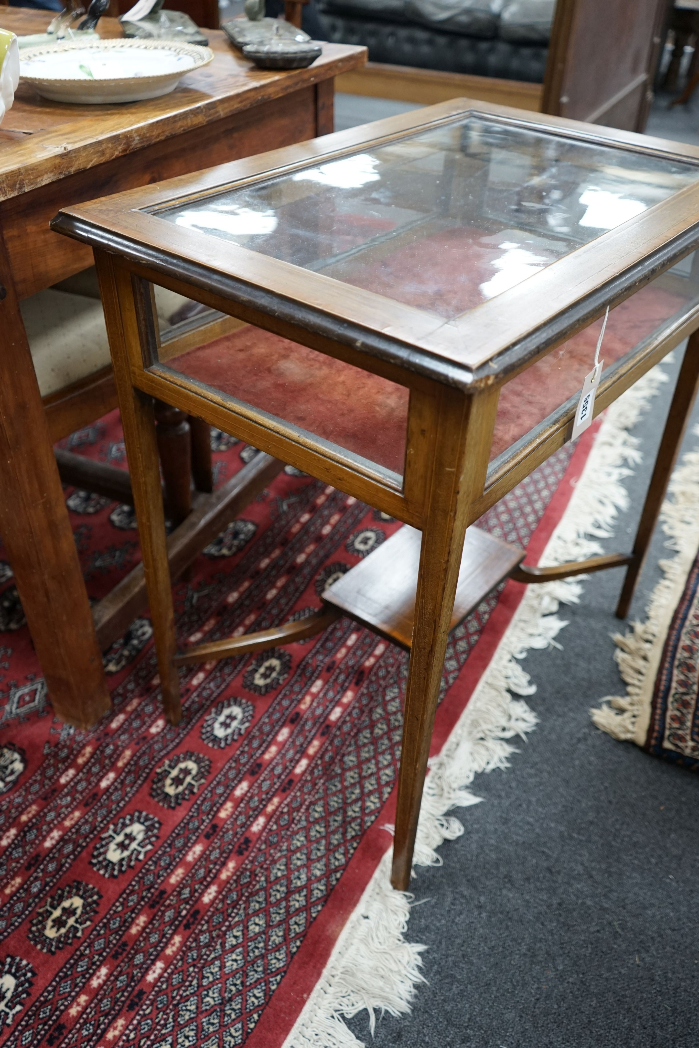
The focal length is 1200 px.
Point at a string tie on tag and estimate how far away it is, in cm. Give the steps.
Location: (601, 337)
Edges: (595, 367), (608, 306)
Span in pixels = √((608 - 595)² + (367 - 306)²) = 62 px
True span ≈ 7.3 cm
Distance from the camera = focal length · true span / span in pixels = 1200 · 7.3 / 62 = 141.3 cm
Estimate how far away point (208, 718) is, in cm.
202.1
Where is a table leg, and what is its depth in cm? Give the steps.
Location: (437, 592)
Edges: (395, 886), (466, 399)
Span in pixels = √((466 - 395)² + (886 - 399)²) = 492 px
True span ≈ 56.5 cm
Distance from the camera = focal length · true span / span in pixels = 1200 · 56.5 / 492 = 137.8 cm
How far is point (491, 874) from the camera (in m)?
1.790
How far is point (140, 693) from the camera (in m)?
2.075
